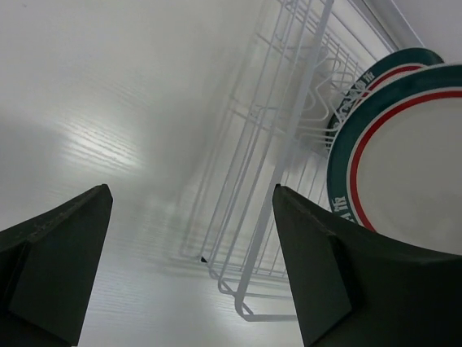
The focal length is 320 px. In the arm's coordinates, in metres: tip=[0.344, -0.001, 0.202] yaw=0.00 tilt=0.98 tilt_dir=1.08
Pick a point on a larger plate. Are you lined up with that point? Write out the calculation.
Larger plate: at (394, 179)
Going straight down, the gripper lands at: (80, 163)
Error right in the image ≈ 0.247 m
Error up in the image ≈ -0.018 m
Image right, in the arm's axes = (cos(yaw), sin(yaw)) = (cos(0.00), sin(0.00)) = (1.000, 0.000)
Image up, in the arm's axes = (-sin(yaw), cos(yaw)) = (0.000, 1.000)
Move = error right × image right + error up × image up = 0.247 × (1.000, 0.000) + (-0.018) × (0.000, 1.000) = (0.247, -0.018) m
Target = tip + move = (0.344, -0.001) + (0.247, -0.018) = (0.591, -0.019) m
Distance to move = √(0.247² + (-0.018)²) = 0.248 m
Lined up (within 0.02 m)? 0.248 ≥ 0.02, so no
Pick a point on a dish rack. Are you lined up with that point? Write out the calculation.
Dish rack: at (265, 111)
Going straight down, the gripper lands at: (80, 163)
Error right in the image ≈ 0.247 m
Error up in the image ≈ 0.060 m
Image right, in the arm's axes = (cos(yaw), sin(yaw)) = (cos(0.00), sin(0.00)) = (1.000, 0.000)
Image up, in the arm's axes = (-sin(yaw), cos(yaw)) = (0.000, 1.000)
Move = error right × image right + error up × image up = 0.247 × (1.000, 0.000) + 0.060 × (0.000, 1.000) = (0.247, 0.060) m
Target = tip + move = (0.344, -0.001) + (0.247, 0.060) = (0.591, 0.059) m
Distance to move = √(0.247² + 0.060²) = 0.254 m
Lined up (within 0.02 m)? 0.254 ≥ 0.02, so no
